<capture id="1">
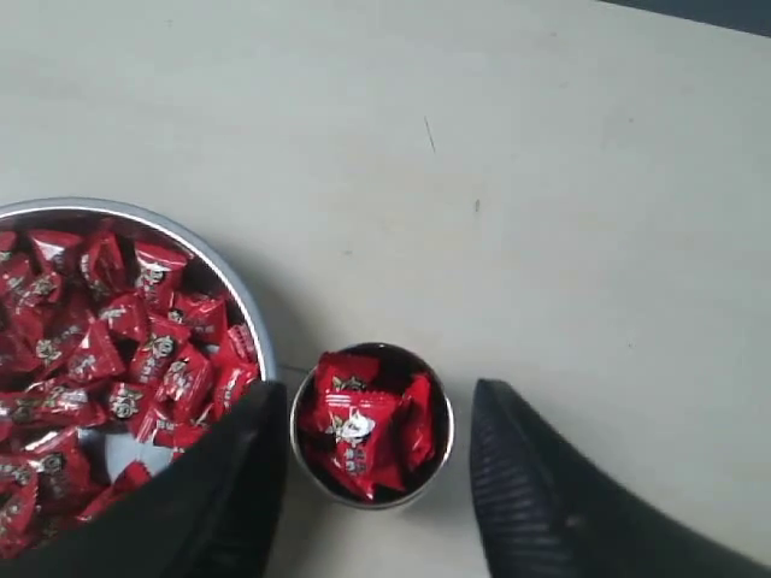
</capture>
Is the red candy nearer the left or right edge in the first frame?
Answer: Left
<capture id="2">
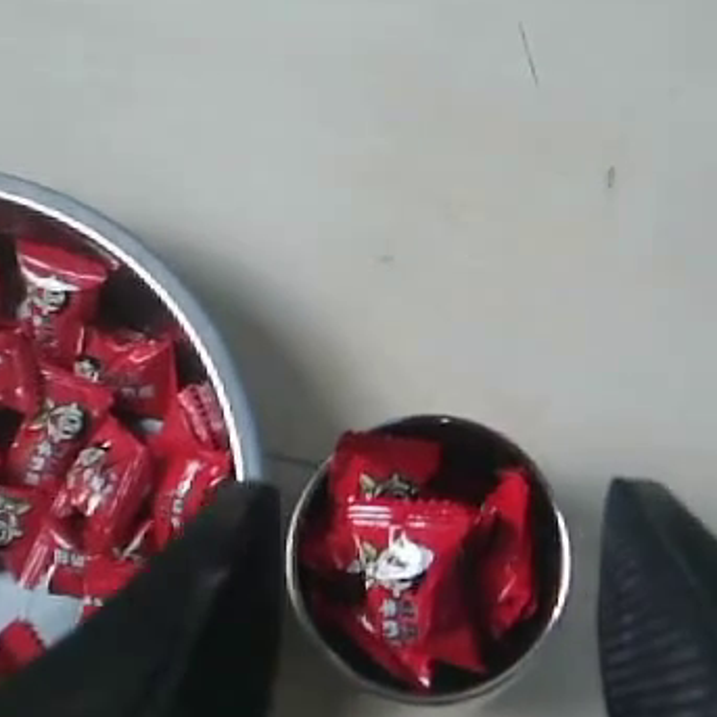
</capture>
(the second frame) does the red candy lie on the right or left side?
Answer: Left
